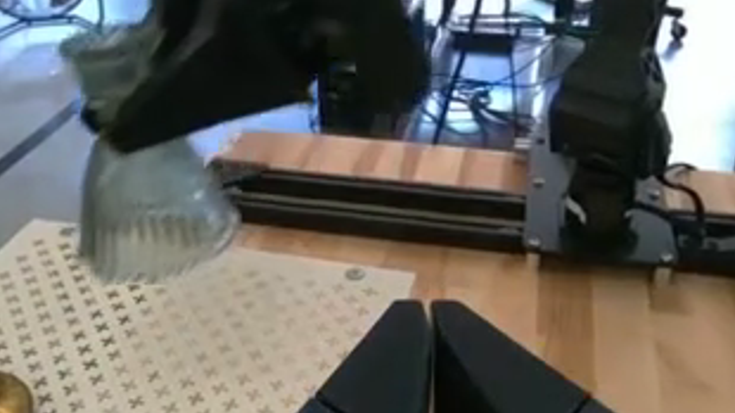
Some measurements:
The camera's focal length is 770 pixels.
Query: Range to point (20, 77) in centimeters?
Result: roughly 339.8cm
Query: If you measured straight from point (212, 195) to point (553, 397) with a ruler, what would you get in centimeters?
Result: roughly 28.8cm
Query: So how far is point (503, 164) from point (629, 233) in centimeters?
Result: roughly 19.9cm
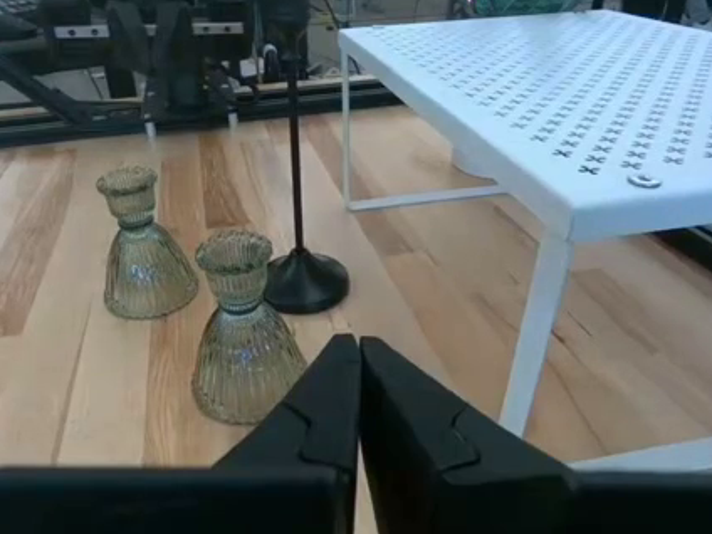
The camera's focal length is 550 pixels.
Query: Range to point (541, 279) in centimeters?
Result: roughly 19.8cm
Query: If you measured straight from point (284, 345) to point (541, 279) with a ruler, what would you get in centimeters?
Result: roughly 15.4cm
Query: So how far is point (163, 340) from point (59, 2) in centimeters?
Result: roughly 33.8cm
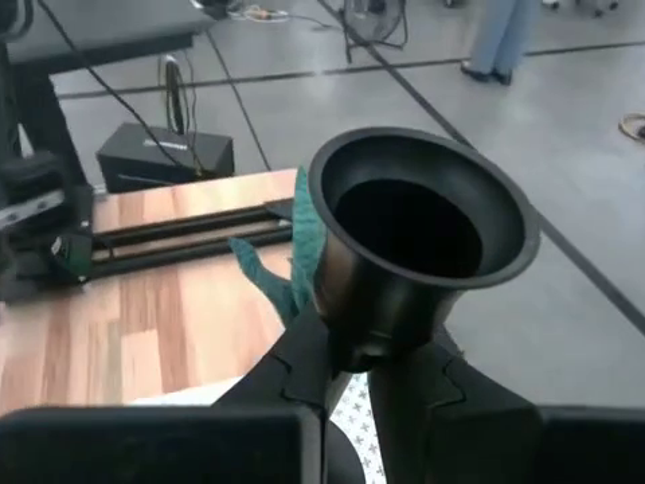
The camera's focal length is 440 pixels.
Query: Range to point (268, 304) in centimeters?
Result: roughly 58.6cm
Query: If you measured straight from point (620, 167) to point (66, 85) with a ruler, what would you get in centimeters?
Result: roughly 329.9cm
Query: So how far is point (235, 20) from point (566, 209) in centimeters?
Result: roughly 292.9cm
